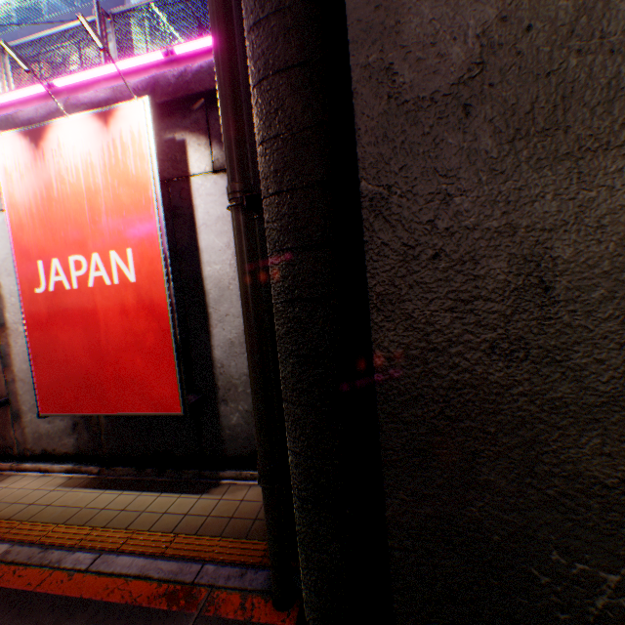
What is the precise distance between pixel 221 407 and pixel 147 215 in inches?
123

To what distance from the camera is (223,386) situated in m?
5.10

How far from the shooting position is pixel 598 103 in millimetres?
1508

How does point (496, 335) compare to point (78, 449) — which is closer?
point (496, 335)

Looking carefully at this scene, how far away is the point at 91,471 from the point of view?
564 cm

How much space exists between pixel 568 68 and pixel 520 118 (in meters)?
0.29

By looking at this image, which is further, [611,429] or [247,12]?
[247,12]

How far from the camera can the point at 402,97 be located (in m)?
1.68

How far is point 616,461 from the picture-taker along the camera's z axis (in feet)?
5.39

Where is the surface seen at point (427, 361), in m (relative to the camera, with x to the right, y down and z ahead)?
(0.66, 0.28, 1.79)

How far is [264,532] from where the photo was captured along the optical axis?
12.8ft

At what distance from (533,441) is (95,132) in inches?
234

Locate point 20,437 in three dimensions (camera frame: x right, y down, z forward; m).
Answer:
(-5.70, 2.43, 6.09)

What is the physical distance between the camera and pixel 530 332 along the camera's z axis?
1664 mm

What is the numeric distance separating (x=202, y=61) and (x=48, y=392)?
19.1ft

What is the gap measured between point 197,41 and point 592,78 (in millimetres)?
5649

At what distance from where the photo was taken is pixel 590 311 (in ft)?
5.25

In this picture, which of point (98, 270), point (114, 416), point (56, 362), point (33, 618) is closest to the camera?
point (33, 618)

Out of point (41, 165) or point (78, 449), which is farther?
point (78, 449)

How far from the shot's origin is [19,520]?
457cm

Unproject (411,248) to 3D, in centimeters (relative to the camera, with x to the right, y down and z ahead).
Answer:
(55, -36, 174)

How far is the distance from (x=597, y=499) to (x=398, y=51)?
262cm

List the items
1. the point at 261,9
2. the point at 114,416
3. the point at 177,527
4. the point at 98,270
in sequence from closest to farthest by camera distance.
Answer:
the point at 261,9 → the point at 177,527 → the point at 98,270 → the point at 114,416
